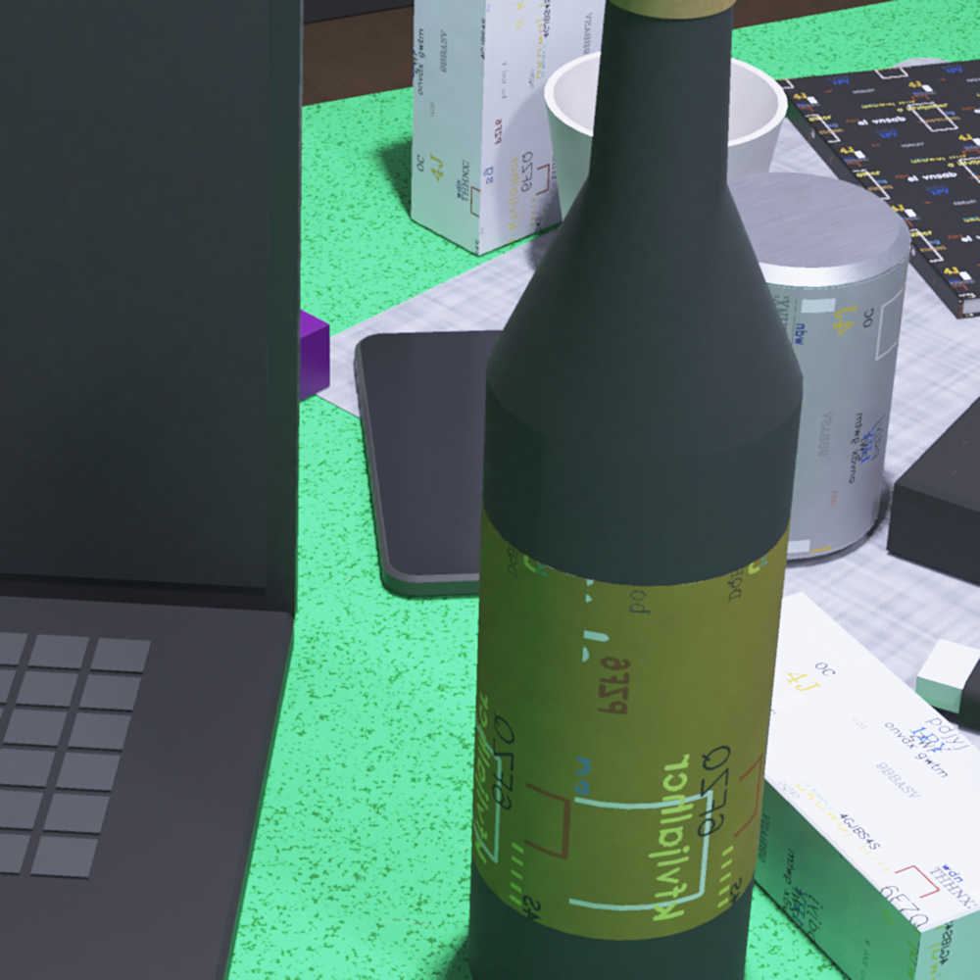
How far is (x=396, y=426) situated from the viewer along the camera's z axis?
1.01 meters

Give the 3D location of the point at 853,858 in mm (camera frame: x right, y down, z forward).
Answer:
(97, 98, 780)

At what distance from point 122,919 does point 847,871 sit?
0.20m

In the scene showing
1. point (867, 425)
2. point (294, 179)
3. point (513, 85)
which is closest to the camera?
point (294, 179)

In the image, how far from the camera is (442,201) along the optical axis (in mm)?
1140

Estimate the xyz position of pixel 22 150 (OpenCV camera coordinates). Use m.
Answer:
(-0.137, -0.099, 0.853)

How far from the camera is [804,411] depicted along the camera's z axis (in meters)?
0.93

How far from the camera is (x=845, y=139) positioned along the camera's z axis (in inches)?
47.67

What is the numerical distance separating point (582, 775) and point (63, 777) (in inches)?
7.40

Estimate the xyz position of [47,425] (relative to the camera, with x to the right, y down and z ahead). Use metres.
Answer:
(-0.135, -0.020, 0.889)

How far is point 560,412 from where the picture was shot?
67.2 centimetres

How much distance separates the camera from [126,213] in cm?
85.9

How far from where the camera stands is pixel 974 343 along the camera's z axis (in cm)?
108.9

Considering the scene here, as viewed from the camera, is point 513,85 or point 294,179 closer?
point 294,179

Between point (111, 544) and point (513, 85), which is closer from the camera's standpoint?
point (111, 544)

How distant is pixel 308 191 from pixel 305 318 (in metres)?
0.15

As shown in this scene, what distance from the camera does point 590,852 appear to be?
0.73 m

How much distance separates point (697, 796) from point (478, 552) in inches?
9.27

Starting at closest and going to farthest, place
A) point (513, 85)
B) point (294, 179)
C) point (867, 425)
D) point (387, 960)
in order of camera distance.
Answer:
point (387, 960) < point (294, 179) < point (867, 425) < point (513, 85)

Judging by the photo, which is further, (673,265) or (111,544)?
(111,544)

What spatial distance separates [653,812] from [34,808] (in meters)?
0.20

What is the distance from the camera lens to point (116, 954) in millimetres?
779

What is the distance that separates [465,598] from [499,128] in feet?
0.79
